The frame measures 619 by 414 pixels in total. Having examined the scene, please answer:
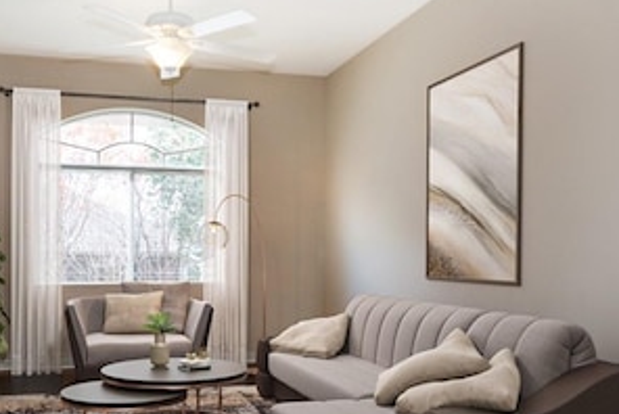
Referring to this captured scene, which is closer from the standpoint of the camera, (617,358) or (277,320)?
(617,358)

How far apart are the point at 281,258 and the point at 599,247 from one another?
4.24 meters

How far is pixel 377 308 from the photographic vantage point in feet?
17.5

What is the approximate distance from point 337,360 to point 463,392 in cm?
207

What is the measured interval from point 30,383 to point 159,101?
3.01 m

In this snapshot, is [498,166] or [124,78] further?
[124,78]

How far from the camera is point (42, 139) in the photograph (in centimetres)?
697

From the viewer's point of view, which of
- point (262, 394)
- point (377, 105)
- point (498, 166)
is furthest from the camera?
point (377, 105)

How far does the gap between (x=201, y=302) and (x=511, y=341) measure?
11.6 feet

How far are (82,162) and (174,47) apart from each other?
2.93 m

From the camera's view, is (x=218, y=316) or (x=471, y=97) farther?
(x=218, y=316)

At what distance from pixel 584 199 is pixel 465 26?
5.75 feet

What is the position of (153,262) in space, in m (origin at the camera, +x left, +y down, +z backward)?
(1.56, 0.56, -7.31)

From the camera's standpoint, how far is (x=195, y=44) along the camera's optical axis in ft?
15.9

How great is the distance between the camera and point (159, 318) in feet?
15.6

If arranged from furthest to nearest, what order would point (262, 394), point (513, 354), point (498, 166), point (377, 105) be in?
point (377, 105) → point (262, 394) → point (498, 166) → point (513, 354)

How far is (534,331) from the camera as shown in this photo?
365 centimetres

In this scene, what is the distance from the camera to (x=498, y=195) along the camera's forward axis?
4747mm

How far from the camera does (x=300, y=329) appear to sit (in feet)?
18.6

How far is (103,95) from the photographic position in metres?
7.27

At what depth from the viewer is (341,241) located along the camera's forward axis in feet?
24.3

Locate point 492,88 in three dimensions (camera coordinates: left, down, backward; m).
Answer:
(-1.15, -0.74, -4.87)

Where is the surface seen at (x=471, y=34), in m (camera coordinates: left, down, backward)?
(-1.07, -1.14, -5.17)
